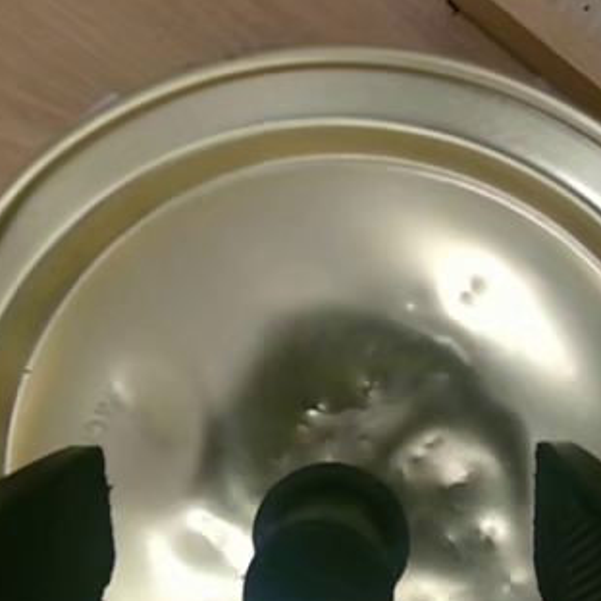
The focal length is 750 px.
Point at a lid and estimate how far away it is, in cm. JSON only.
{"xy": [390, 264], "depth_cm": 13.8}
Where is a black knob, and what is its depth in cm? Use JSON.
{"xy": [330, 559], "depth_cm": 11.3}
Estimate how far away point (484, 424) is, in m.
0.14
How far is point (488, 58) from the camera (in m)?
0.20
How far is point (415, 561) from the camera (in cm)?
13.7
